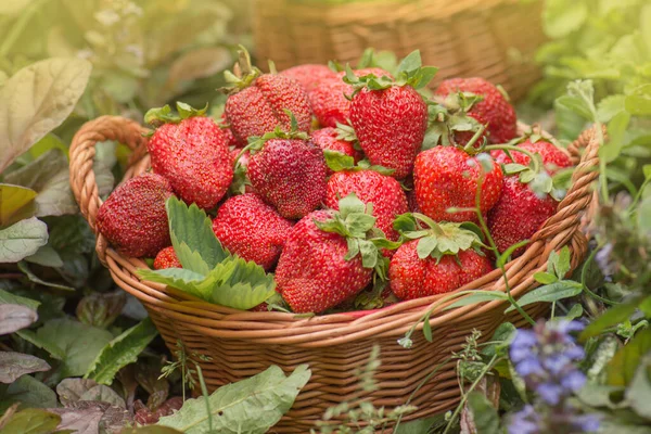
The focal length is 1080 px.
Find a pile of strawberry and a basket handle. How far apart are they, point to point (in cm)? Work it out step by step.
Pile of strawberry: pixel (344, 181), depth ≈ 49.6 cm
Basket handle: pixel (87, 160), depth ≈ 52.8 cm
Offset across the image ≈ 12.6 cm
Depth offset = 52.8 - 49.6 = 3.2 cm
Total distance = √(offset across the image² + depth offset²) = √(12.6² + 3.2²) = 13.0 cm
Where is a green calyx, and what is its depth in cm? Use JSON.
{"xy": [403, 75], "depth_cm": 50.5}
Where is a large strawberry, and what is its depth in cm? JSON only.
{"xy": [391, 115], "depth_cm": 49.5}
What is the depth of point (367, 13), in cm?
69.0
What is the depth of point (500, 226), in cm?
49.5
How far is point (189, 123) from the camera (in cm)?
51.6
